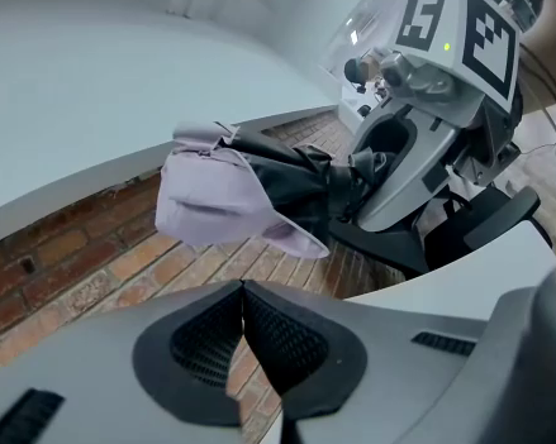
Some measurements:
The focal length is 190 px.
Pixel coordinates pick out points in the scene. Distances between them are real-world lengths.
Euclidean pixel (385, 143)–pixel (191, 302): 187 mm
pixel (224, 133) depth estimate: 133 mm
distance from pixel (290, 36) to pixel (79, 235): 3156 mm
nearer the camera, pixel (290, 36) or pixel (79, 235): pixel (79, 235)
depth to pixel (290, 23): 1810 mm
pixel (259, 125) farther than pixel (385, 143) by: 598 mm
camera depth of pixel (191, 302): 80 mm
true distance pixel (290, 23) to pixel (224, 133): 3128 mm
